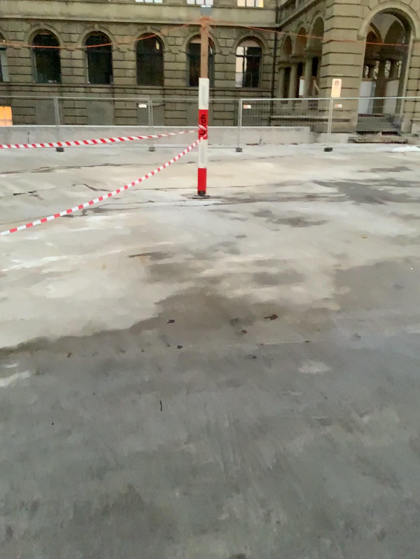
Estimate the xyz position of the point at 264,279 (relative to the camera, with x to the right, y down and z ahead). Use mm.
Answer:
(510, 56, 4258)

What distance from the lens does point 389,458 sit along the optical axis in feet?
6.74

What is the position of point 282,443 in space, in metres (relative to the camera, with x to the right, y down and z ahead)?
(0.34, 0.79, 2.16)

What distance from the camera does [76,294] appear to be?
12.9ft

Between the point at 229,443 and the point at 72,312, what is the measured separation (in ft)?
6.29

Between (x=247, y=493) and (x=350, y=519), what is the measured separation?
0.40m

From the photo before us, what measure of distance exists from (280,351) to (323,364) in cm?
30

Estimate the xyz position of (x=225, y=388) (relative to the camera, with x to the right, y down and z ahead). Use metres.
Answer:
(0.09, 0.65, 2.60)

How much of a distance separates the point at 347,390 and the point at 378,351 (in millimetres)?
534

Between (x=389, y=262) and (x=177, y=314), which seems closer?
(x=177, y=314)

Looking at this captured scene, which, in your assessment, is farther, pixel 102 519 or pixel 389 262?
pixel 389 262

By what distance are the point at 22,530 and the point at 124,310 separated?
2.04 m

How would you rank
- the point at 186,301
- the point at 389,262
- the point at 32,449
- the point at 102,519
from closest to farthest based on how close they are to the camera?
the point at 102,519 < the point at 32,449 < the point at 186,301 < the point at 389,262

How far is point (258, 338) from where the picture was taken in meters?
3.17

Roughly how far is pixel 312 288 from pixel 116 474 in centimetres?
256

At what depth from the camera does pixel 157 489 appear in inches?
74.7

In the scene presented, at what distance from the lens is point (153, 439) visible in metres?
2.21

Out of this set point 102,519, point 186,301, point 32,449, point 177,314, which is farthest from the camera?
point 186,301

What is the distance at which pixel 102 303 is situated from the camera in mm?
3766

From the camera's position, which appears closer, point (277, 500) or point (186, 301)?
point (277, 500)

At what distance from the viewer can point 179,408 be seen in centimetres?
244

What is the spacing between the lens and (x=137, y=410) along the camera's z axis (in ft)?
7.95

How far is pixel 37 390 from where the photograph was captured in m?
2.59
